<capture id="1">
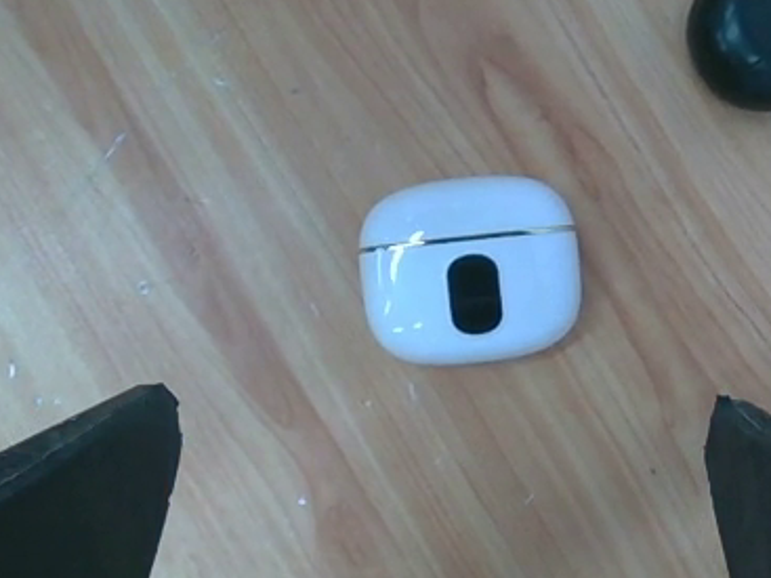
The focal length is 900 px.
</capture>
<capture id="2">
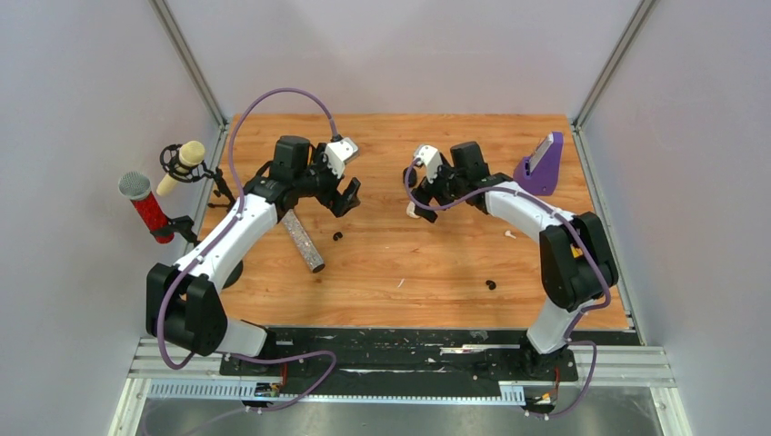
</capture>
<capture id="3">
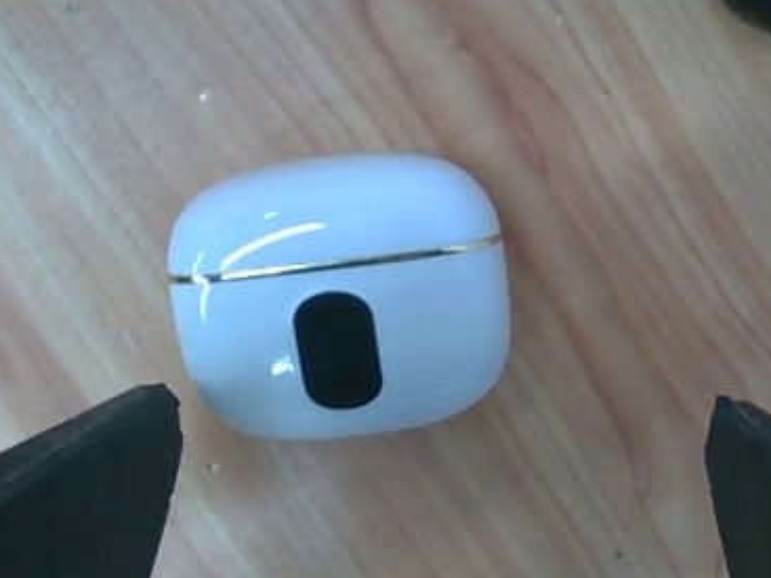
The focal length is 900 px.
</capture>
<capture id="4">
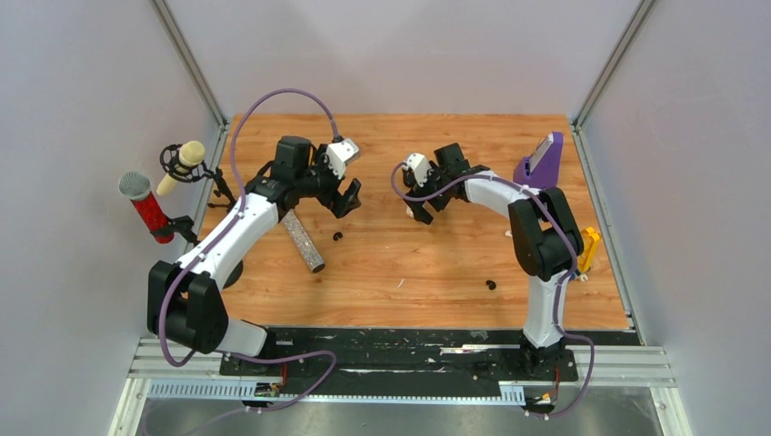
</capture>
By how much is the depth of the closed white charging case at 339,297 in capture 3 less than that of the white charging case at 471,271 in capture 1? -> 7.8 cm
